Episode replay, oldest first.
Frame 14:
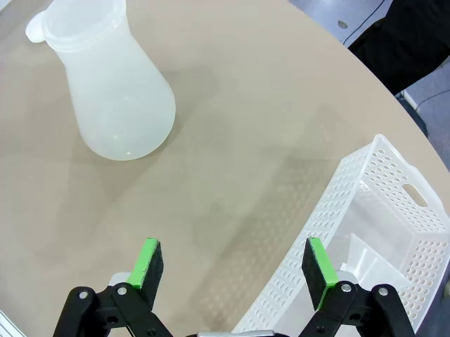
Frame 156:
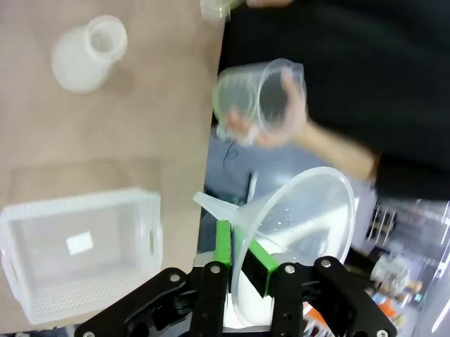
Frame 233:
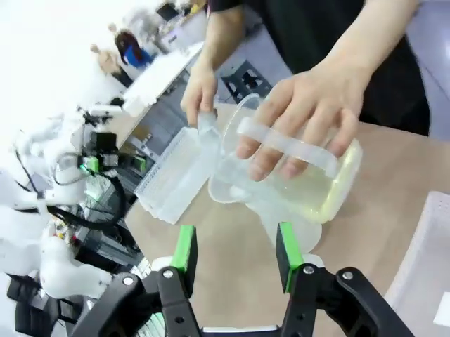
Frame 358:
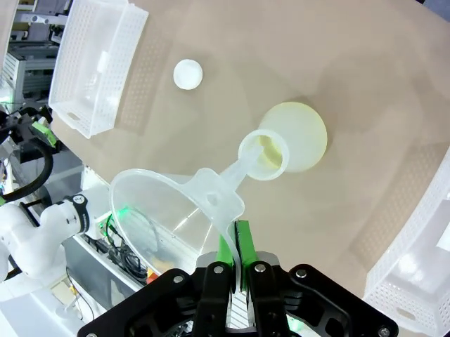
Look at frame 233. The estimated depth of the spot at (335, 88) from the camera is 22cm.
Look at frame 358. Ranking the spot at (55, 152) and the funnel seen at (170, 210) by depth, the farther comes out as the spot at (55, 152).
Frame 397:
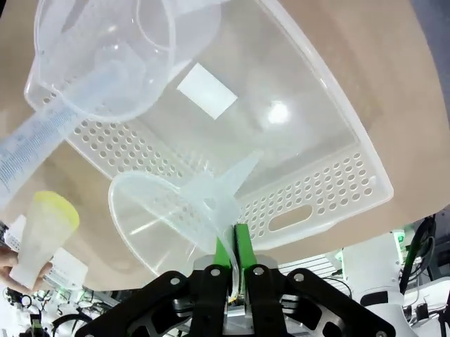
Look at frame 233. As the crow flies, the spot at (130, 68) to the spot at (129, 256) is 343cm.
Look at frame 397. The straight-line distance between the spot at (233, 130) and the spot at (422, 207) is 28cm.
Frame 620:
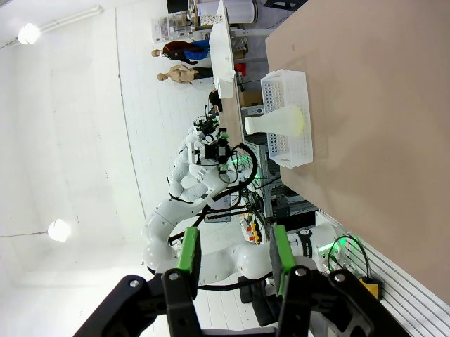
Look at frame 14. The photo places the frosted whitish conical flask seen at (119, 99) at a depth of 16cm.
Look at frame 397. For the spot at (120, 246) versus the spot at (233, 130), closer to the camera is the spot at (233, 130).
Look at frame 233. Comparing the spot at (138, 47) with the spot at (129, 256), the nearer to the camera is the spot at (129, 256).
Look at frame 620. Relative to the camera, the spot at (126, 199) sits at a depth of 476cm.
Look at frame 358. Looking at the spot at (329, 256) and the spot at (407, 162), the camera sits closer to the spot at (407, 162).
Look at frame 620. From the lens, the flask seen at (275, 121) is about 84cm away.
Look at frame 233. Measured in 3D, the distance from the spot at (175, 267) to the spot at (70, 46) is 476cm.
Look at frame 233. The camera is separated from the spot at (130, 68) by 413cm.
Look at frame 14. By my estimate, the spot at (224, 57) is 29cm from the camera.
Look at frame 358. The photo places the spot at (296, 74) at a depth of 35cm.
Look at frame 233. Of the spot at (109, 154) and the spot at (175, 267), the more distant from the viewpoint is the spot at (109, 154).
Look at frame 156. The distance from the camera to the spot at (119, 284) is 47cm.
